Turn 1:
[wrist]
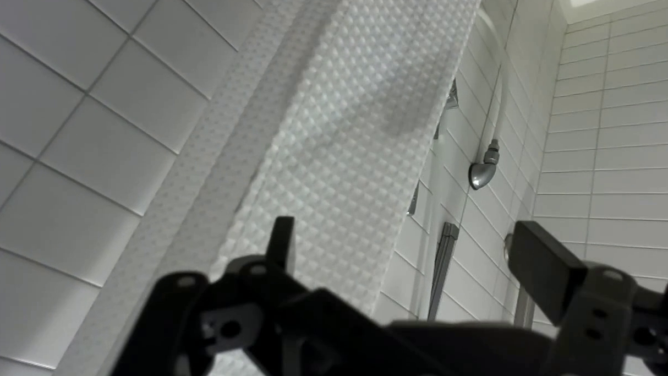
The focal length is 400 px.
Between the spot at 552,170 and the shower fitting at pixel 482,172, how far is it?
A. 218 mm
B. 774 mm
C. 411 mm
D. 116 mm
C
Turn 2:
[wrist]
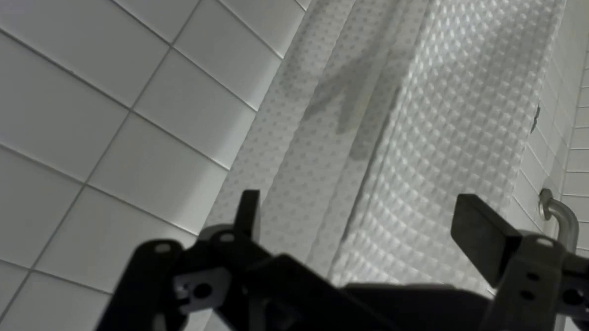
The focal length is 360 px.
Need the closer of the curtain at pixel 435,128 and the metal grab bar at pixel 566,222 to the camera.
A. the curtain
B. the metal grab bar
A
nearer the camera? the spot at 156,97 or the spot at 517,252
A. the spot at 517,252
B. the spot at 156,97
A
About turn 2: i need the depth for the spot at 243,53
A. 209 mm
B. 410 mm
B
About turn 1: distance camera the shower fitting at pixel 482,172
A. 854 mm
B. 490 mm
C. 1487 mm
A
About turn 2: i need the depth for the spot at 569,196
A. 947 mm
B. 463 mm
A
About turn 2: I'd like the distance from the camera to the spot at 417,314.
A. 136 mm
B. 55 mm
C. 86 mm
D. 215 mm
C
